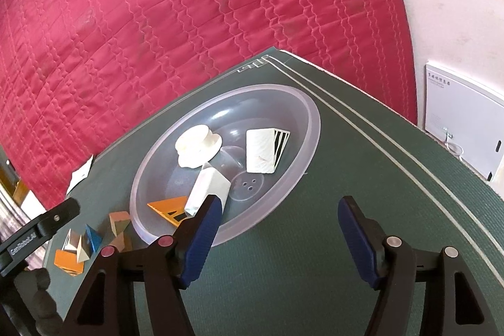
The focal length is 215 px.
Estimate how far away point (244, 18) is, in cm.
46.7
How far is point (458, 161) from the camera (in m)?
0.132
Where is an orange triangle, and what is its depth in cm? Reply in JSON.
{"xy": [168, 208], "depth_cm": 16.2}
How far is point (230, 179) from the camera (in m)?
0.211
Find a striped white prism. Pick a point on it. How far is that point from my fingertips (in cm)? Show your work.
Where the fingertips would meet: at (280, 200), depth ~ 12.9 cm
Striped white prism: at (265, 155), depth ~ 20.2 cm
Forward = object depth - fingertip depth = 20.2 - 12.9 = 7.3 cm
Right of the fingertips ~ -1.4 cm
Down from the fingertips ~ -2.3 cm
Straight-line distance = sqrt(forward**2 + right**2 + down**2) = sqrt(7.3**2 + (-1.4)**2 + (-2.3)**2) = 7.8 cm
